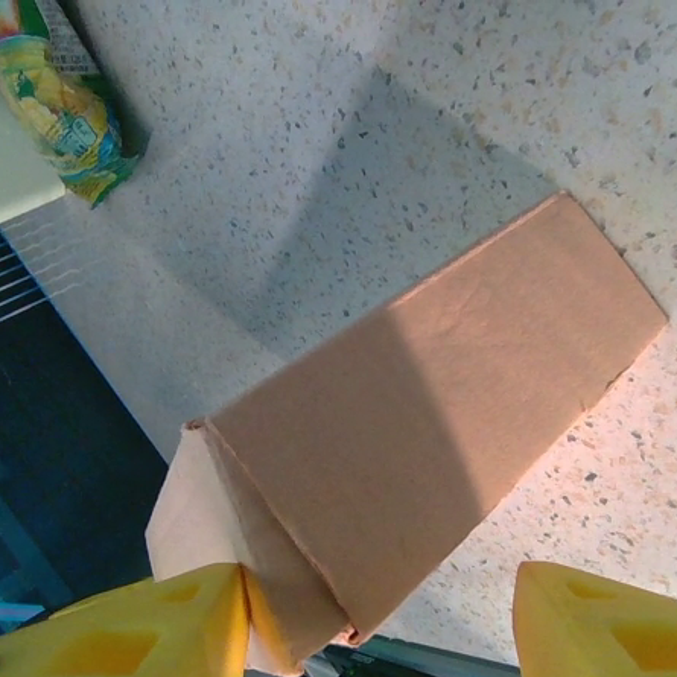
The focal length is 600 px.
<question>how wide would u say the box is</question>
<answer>0.041 metres.</answer>
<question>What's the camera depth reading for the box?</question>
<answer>0.094 metres.</answer>
